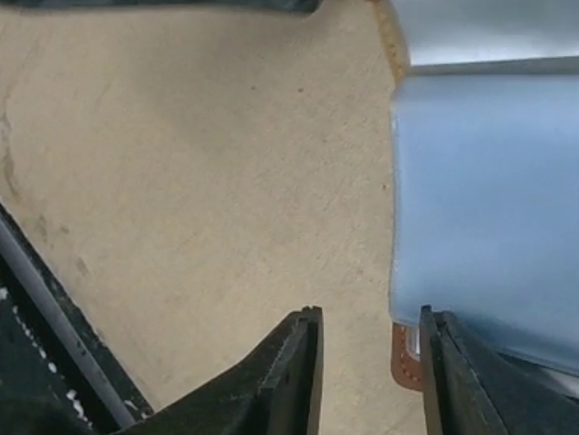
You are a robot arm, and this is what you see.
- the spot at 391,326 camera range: 179 mm.
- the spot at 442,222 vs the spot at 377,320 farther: The spot at 377,320.
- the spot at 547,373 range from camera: 139 mm.
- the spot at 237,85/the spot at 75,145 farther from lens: The spot at 75,145.
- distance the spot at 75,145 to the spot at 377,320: 163 mm.
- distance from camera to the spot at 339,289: 191 mm.
